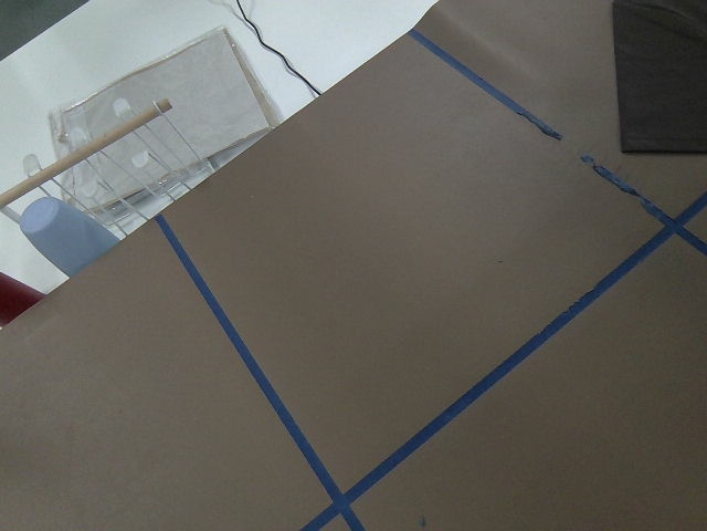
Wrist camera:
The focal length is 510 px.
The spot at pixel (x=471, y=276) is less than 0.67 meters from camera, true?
yes
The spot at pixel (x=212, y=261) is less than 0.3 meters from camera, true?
no
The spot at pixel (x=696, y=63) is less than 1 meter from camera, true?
yes
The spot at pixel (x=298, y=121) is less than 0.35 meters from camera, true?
no
